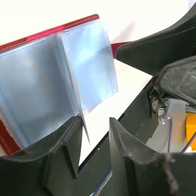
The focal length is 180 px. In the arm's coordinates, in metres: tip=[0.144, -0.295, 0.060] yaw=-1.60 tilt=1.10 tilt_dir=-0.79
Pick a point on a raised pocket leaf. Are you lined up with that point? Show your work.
Raised pocket leaf: at (88, 69)
Going straight down, the gripper lands at: (58, 111)
Error right in the picture ≈ 0.044 m
Error up in the picture ≈ 0.040 m
Picture right, in the arm's axes = (cos(yaw), sin(yaw)) = (cos(-1.60), sin(-1.60)) = (-0.029, -1.000)
Picture up, in the arm's axes = (-sin(yaw), cos(yaw)) = (1.000, -0.029)
Move = error right × picture right + error up × picture up = 0.044 × (-0.029, -1.000) + 0.040 × (1.000, -0.029) = (0.039, -0.045) m
Goal = tip + move = (0.144, -0.295) + (0.039, -0.045) = (0.183, -0.340) m
Length of the move = √(0.039² + (-0.045)²) = 0.060 m
Lined up (within 0.02 m)? 0.060 ≥ 0.02, so no
